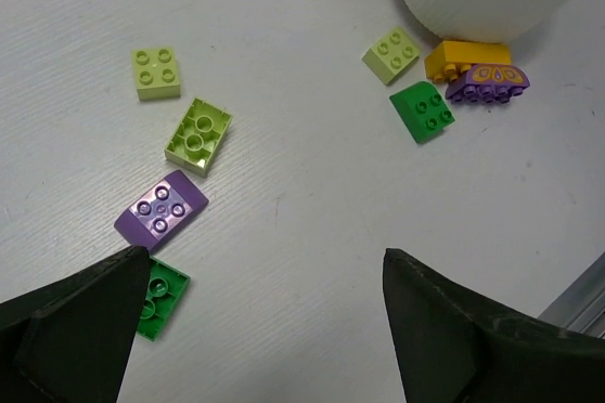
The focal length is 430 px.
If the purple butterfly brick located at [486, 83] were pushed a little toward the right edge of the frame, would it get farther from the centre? yes
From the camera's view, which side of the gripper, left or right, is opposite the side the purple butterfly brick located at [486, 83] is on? left
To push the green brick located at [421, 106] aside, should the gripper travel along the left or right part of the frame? right
